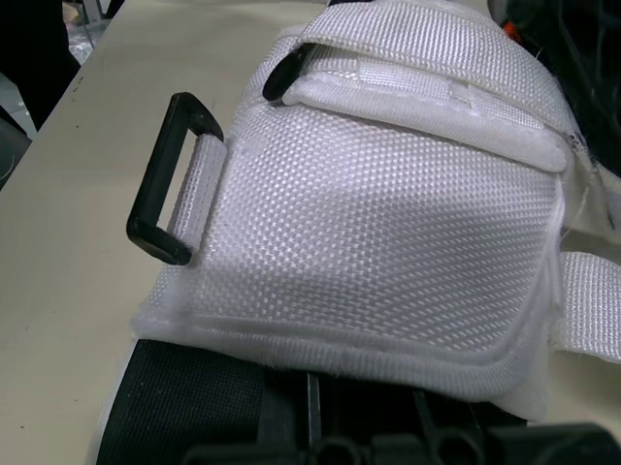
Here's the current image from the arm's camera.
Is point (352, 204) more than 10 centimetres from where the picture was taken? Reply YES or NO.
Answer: NO.
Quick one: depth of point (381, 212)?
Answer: 6.8 centimetres.
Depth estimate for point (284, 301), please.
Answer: 6.3 centimetres.
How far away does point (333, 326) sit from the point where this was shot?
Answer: 6.1 centimetres.
